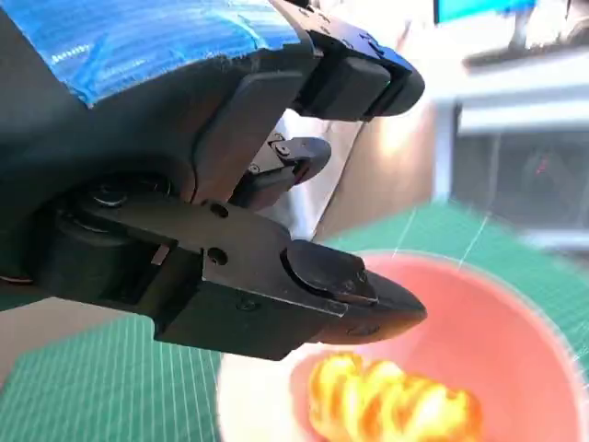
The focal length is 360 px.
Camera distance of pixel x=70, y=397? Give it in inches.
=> approximately 13.6 inches
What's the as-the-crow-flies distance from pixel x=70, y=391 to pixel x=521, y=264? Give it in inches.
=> approximately 18.7 inches
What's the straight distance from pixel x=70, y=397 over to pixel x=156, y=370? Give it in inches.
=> approximately 3.4 inches
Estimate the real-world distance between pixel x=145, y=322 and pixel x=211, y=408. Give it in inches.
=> approximately 6.1 inches
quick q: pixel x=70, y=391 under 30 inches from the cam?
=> yes
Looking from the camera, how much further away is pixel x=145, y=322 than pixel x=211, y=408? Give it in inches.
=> approximately 4.3 inches
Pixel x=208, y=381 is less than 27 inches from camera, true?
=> yes
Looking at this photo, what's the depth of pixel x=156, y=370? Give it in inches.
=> approximately 13.9 inches
